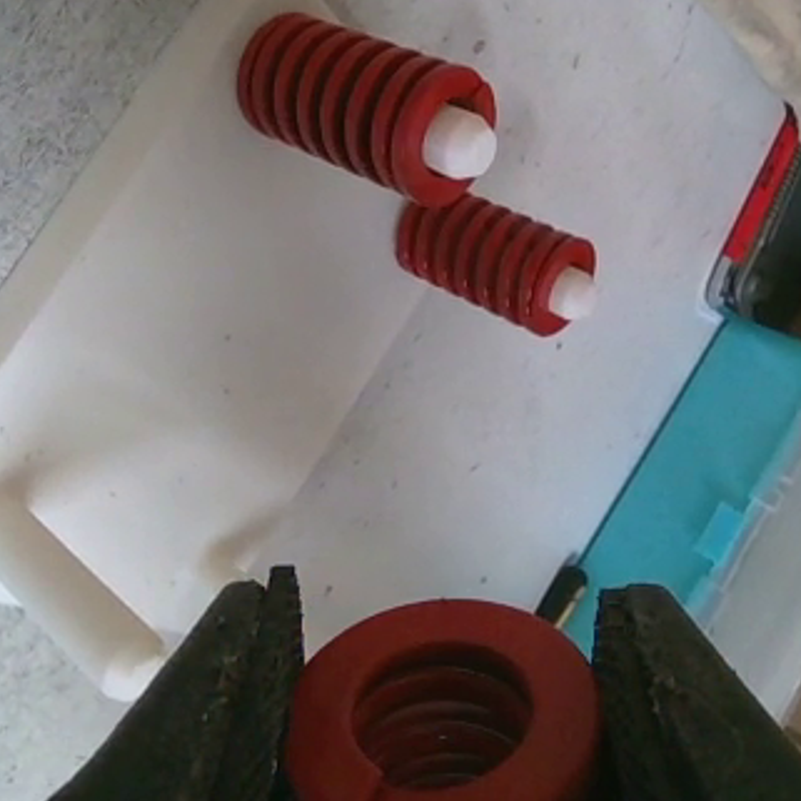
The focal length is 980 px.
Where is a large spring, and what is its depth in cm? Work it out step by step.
Pixel: (393, 113)
Edges: (347, 169), (388, 43)
Apparent span = √((388 − 347)² + (169 − 43)²) = 133 px
Actual span ≈ 2.7 cm
Depth = focal length × actual span ÷ apparent span = 980 × 2.7 ÷ 133 = 19.9 cm
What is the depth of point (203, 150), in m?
0.220
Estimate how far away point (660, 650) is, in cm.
7.3
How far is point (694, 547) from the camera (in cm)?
54.7
